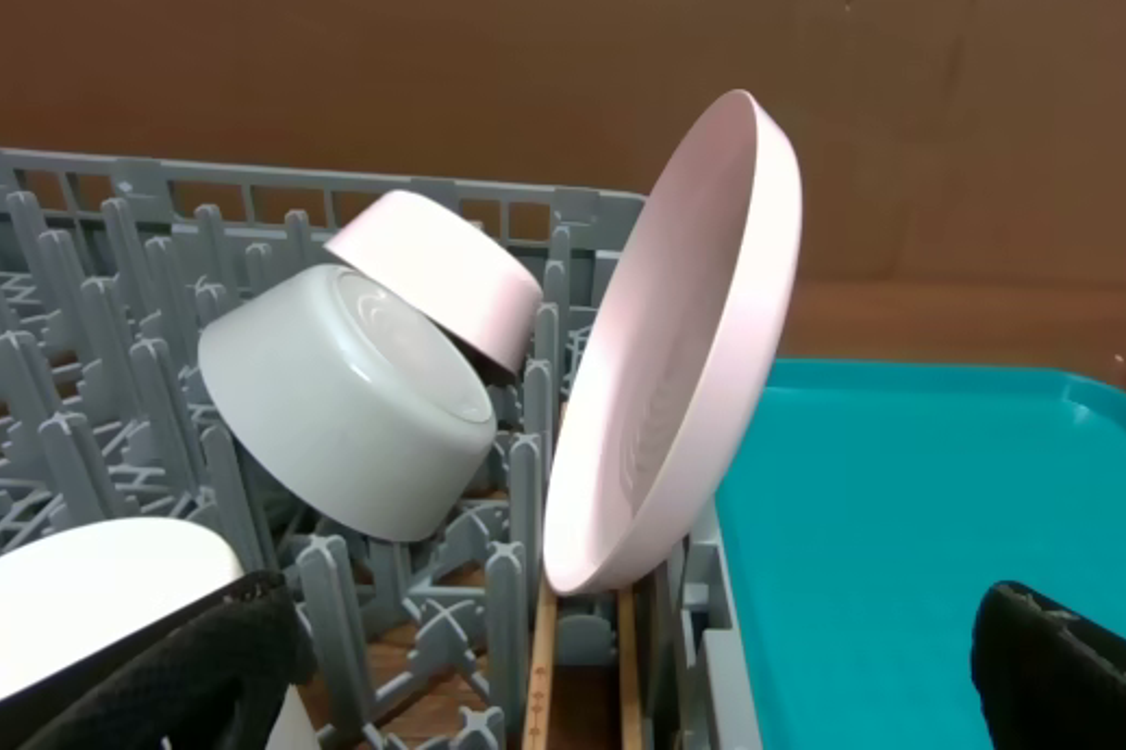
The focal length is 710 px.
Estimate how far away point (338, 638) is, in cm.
20.8
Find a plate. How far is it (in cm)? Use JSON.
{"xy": [670, 338], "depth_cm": 30.3}
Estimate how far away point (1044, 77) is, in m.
0.566
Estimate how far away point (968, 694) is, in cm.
27.4
